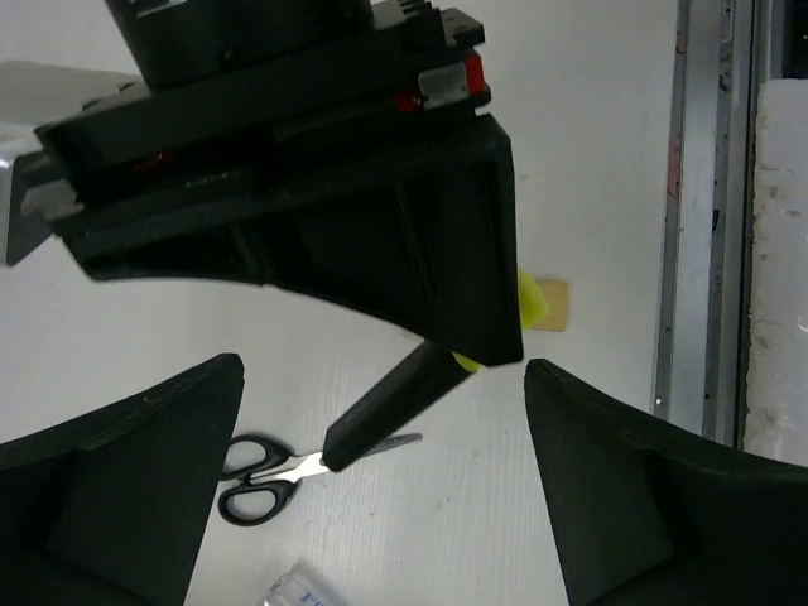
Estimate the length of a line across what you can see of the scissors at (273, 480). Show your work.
Real size ≈ 5.6 cm
Endpoints: (264, 521), (282, 445)
Size in the image = √((282 − 264)² + (521 − 445)²) = 78 px
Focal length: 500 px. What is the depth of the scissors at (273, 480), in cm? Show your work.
Depth = focal length × real size ÷ size in the image = 500 × 5.6 ÷ 78 = 35.9 cm
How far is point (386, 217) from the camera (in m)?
0.119
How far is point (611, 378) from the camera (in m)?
0.317
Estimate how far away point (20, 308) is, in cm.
42.4
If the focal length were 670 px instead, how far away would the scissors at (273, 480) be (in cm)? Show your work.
Depth = focal length × real size ÷ size in the image = 670 × 5.6 ÷ 78 = 48.1 cm
